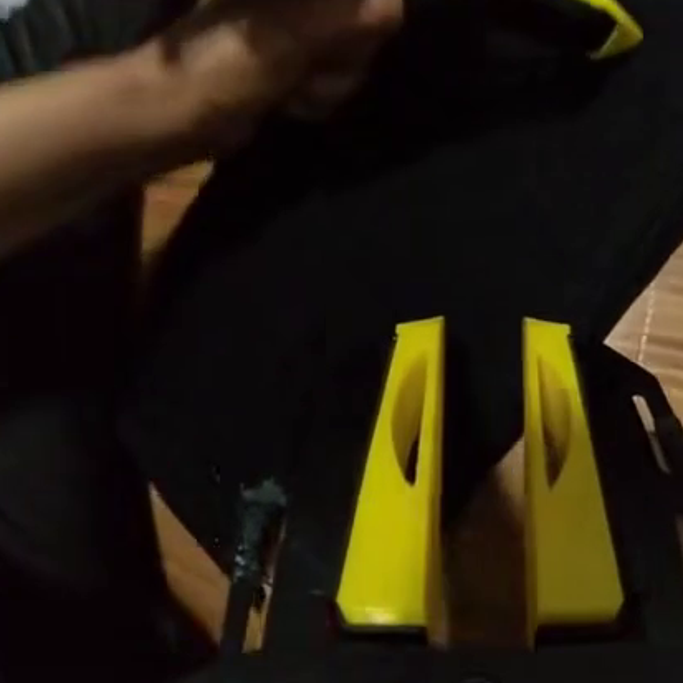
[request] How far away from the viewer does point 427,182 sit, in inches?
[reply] 8.2 in.
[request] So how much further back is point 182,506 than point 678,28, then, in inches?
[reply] 5.4 in.
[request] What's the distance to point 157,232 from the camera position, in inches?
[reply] 12.6 in.
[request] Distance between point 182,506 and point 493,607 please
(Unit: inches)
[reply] 7.7 in.
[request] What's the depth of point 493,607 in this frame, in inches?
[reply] 7.4 in.
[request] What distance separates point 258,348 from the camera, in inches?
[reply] 10.0 in.
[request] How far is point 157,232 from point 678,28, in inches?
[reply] 13.3 in.
